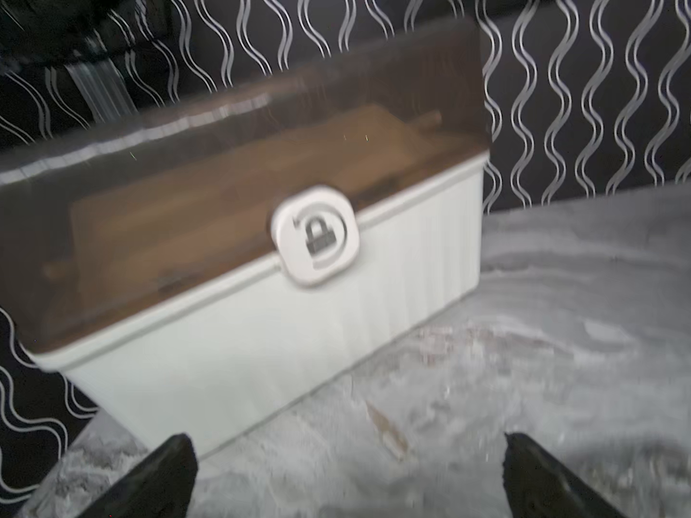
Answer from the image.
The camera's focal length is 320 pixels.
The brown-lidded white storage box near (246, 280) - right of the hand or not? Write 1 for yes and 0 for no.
0

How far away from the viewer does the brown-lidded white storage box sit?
191 mm.

